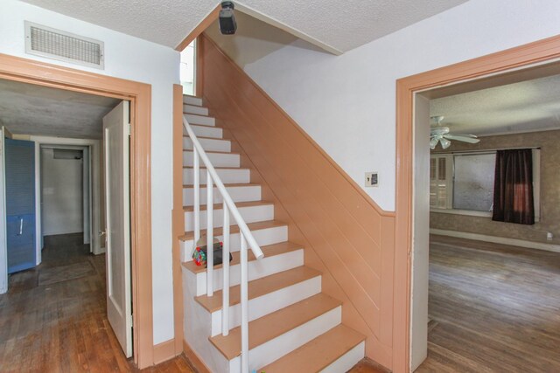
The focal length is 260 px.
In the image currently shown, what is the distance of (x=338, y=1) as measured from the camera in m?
1.40

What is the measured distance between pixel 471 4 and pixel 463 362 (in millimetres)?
2438

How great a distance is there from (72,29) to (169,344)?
2246 millimetres

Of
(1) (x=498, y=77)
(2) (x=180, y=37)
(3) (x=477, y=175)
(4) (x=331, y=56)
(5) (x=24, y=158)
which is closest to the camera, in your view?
(1) (x=498, y=77)

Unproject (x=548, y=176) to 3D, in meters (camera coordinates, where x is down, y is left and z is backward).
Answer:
(-0.19, -5.29, -5.16)

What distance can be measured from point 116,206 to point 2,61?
1.14 metres

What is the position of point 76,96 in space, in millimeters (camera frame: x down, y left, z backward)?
(-707, 1595, -2051)

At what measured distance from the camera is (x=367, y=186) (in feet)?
6.42

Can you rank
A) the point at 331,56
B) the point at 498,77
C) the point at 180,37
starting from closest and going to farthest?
the point at 498,77, the point at 180,37, the point at 331,56

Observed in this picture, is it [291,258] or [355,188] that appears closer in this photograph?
[355,188]

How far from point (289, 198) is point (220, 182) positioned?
105 centimetres

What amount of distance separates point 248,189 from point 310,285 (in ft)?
3.98

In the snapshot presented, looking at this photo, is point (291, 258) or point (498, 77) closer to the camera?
point (498, 77)

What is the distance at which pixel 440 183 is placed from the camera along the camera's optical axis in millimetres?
6742

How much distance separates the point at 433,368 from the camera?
6.27ft

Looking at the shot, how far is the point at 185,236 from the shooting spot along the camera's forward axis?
204 cm

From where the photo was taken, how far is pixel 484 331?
7.94ft

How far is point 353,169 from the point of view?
6.72ft

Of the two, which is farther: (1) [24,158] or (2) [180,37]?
(1) [24,158]

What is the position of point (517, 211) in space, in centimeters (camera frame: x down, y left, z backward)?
(53, -495, -545)

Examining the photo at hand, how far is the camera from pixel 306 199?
243 centimetres

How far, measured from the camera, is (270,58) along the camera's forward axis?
2.86 metres

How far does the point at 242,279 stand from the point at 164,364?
116cm
